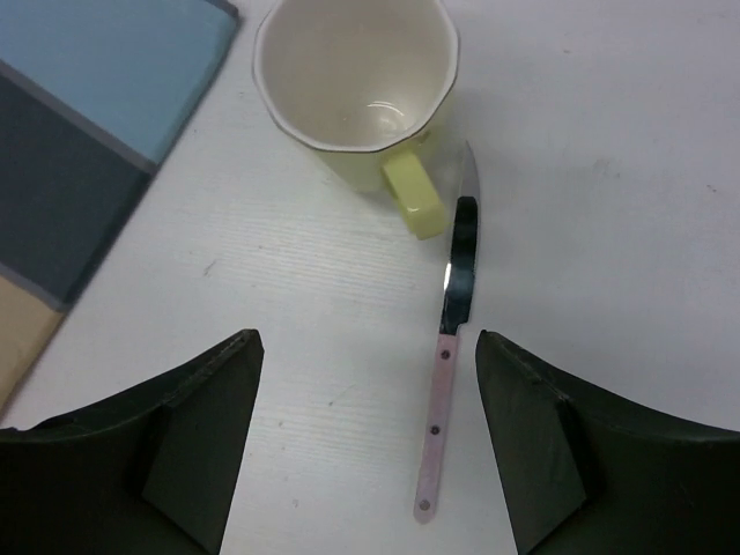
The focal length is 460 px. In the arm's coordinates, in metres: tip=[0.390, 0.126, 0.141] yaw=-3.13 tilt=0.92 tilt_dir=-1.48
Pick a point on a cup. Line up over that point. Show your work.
Cup: at (389, 109)
Spot straight below the gripper: (391, 323)
Gap right in the picture ≈ 0.001 m
Gap up in the picture ≈ 0.135 m
Picture right, in the arm's axes = (cos(yaw), sin(yaw)) = (cos(-3.13), sin(-3.13)) = (-1.000, -0.012)
Picture up, in the arm's axes = (-sin(yaw), cos(yaw)) = (0.012, -1.000)
Move = gap right × picture right + gap up × picture up = 0.001 × (-1.000, -0.012) + 0.135 × (0.012, -1.000) = (0.001, -0.135) m
New position = tip + move = (0.390, 0.126) + (0.001, -0.135) = (0.391, -0.009) m
Length of the move = √(0.001² + (-0.135)²) = 0.135 m
Lined up already (within 0.02 m)? 0.135 ≥ 0.02, so no
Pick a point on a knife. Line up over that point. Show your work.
Knife: at (460, 266)
Spot straight below the gripper: (391, 323)
Gap right in the picture ≈ 0.043 m
Gap up in the picture ≈ 0.034 m
Picture right, in the arm's axes = (cos(yaw), sin(yaw)) = (cos(-3.13), sin(-3.13)) = (-1.000, -0.012)
Picture up, in the arm's axes = (-sin(yaw), cos(yaw)) = (0.012, -1.000)
Move = gap right × picture right + gap up × picture up = 0.043 × (-1.000, -0.012) + 0.034 × (0.012, -1.000) = (-0.043, -0.035) m
New position = tip + move = (0.390, 0.126) + (-0.043, -0.035) = (0.347, 0.091) m
Length of the move = √((-0.043)² + (-0.035)²) = 0.055 m
Lined up already (within 0.02 m)? 0.055 ≥ 0.02, so no
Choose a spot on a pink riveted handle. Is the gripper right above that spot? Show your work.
Pink riveted handle: at (428, 488)
Spot straight below the gripper: (391, 323)
Gap right in the picture ≈ 0.023 m
Gap up in the picture ≈ -0.100 m
Picture right, in the arm's axes = (cos(yaw), sin(yaw)) = (cos(-3.13), sin(-3.13)) = (-1.000, -0.012)
Picture up, in the arm's axes = (-sin(yaw), cos(yaw)) = (0.012, -1.000)
Move = gap right × picture right + gap up × picture up = 0.023 × (-1.000, -0.012) + (-0.100) × (0.012, -1.000) = (-0.024, 0.100) m
New position = tip + move = (0.390, 0.126) + (-0.024, 0.100) = (0.366, 0.226) m
Length of the move = √((-0.024)² + 0.100²) = 0.103 m
Lined up (within 0.02 m)? 0.103 ≥ 0.02, so no
